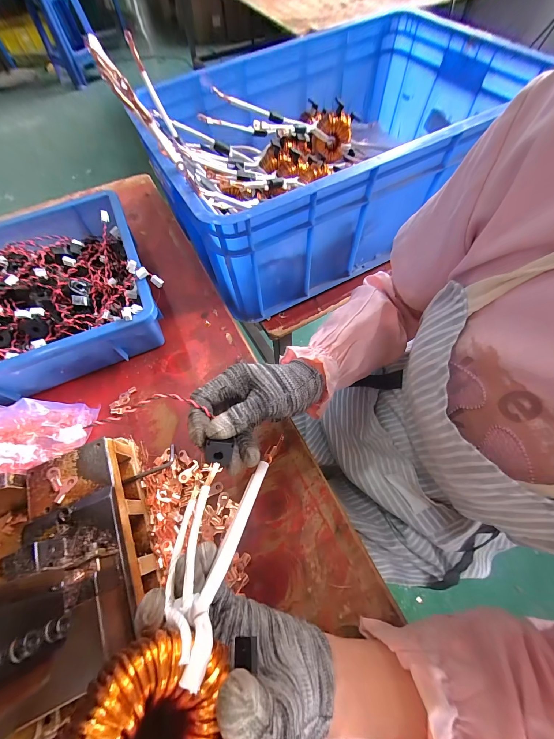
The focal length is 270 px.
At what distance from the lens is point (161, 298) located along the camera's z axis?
1.415ft

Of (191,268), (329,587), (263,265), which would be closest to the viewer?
(329,587)

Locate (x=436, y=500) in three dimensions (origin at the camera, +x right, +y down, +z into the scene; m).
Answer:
(0.201, 0.168, 0.335)

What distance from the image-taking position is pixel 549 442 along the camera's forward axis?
178 mm

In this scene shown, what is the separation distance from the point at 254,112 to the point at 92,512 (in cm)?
69.6

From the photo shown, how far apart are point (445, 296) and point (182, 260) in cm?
41.9

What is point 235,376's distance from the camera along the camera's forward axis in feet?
0.790

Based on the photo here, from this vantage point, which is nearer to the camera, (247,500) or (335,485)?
(247,500)

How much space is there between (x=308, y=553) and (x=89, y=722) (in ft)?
0.676

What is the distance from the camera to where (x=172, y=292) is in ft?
1.476

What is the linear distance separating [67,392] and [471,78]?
81.3cm

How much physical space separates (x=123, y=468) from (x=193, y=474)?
8.0cm

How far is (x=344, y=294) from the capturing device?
19.76 inches

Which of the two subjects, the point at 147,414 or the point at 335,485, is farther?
the point at 335,485

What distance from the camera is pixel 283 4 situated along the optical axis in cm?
92.8

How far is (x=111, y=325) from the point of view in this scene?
1.054 feet

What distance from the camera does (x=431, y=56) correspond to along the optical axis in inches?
20.69

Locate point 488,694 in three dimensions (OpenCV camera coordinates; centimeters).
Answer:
(14.6, 22.6, 17.5)

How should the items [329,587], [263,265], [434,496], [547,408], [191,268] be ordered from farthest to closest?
[191,268], [263,265], [434,496], [329,587], [547,408]

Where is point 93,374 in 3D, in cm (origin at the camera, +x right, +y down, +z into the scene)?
(-25.9, 1.1, 38.1)

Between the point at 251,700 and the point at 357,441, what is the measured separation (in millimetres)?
323

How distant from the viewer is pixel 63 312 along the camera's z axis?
1.159ft

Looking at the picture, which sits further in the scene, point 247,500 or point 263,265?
point 263,265
